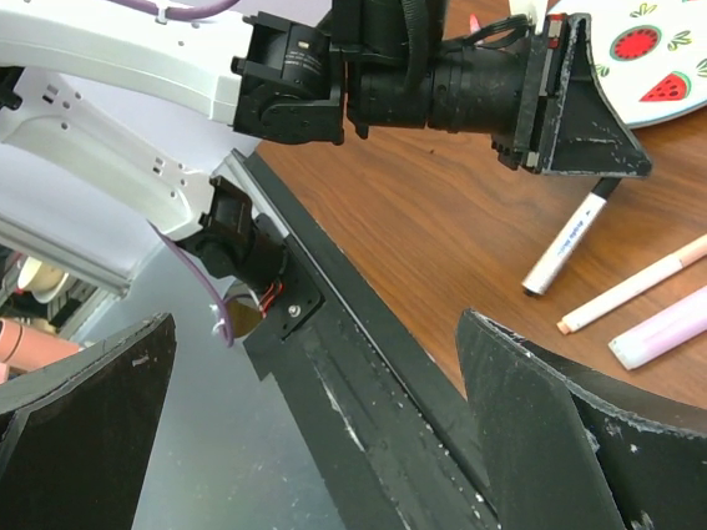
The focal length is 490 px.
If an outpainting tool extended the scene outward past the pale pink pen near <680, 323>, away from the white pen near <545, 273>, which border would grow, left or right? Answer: Right
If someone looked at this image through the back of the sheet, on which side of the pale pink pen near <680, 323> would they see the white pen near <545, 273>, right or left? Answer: Right
